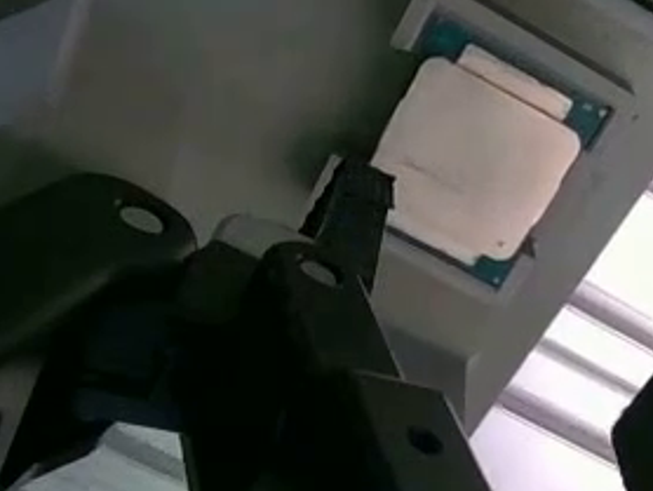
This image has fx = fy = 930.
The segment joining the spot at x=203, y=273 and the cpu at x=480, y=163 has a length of 0.12 metres.
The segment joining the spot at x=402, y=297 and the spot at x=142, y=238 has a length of 0.15 metres.
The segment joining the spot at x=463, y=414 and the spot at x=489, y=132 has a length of 0.08 metres.
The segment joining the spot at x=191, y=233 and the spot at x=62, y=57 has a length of 0.14 metres.
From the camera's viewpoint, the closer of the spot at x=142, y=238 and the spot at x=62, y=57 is the spot at x=142, y=238.
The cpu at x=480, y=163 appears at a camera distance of 0.22 metres.
